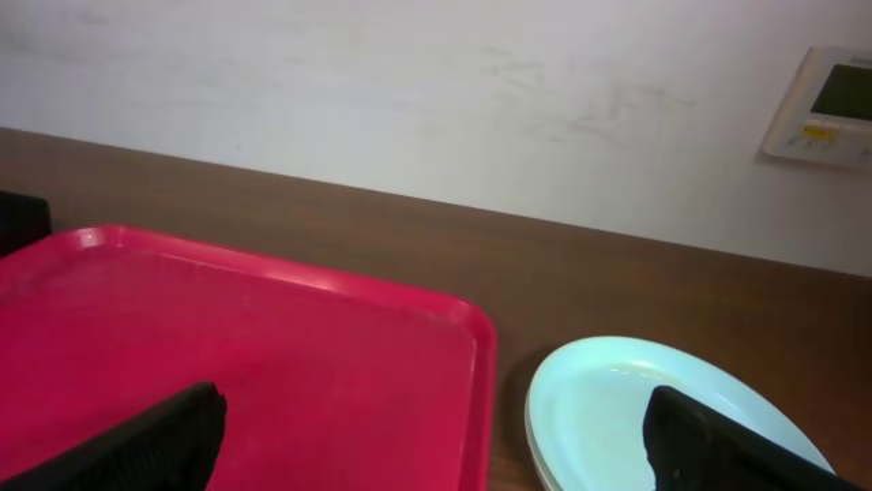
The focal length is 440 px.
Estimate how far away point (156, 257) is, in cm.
41.9
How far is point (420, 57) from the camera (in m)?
0.547
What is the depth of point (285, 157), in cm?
63.4
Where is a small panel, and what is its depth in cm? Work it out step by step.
Location: (827, 101)
Edges: (817, 161), (828, 47)
Size in the image = √((828 - 817)² + (161 - 47)²) = 115 px
Actual size ≈ 13.2 cm
Depth = focal length · actual size / size in the image = 440 · 13.2 / 115 = 50.5 cm
